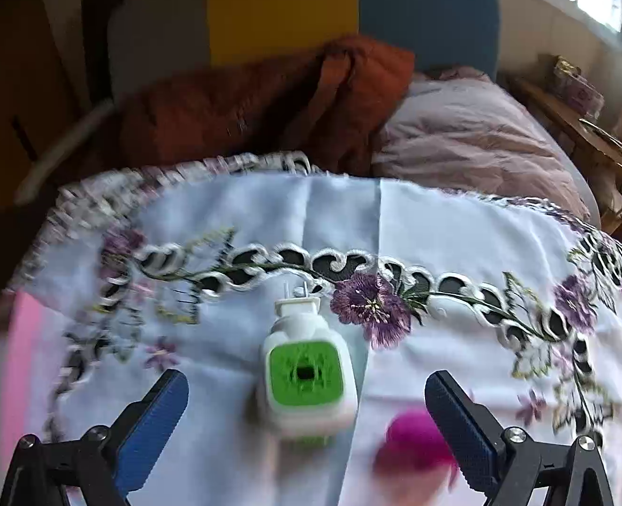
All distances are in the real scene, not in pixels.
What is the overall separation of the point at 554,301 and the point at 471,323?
0.102m

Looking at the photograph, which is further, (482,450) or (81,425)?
(81,425)

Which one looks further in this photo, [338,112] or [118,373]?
[338,112]

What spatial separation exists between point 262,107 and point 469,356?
456mm

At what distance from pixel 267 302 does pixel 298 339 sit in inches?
2.33

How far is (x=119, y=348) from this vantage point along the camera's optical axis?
0.551 ft

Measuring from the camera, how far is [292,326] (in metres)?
0.149

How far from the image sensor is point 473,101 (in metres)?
0.387

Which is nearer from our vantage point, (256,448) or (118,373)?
(256,448)

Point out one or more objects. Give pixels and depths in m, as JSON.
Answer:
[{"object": "pink duvet", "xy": [473, 144], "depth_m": 0.343}, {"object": "embroidered white tablecloth", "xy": [450, 239], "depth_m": 0.230}]

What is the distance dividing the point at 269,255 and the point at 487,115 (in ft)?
1.307

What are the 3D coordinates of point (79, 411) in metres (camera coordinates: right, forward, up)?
(-0.166, 0.134, -0.107)

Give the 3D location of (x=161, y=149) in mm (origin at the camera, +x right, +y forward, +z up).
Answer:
(-247, 421, 179)

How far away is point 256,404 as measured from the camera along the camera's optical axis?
0.499ft

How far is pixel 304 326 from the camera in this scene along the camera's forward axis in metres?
0.149

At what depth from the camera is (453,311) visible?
7.41 inches

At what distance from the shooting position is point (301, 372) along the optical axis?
13.0 cm

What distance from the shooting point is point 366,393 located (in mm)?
156
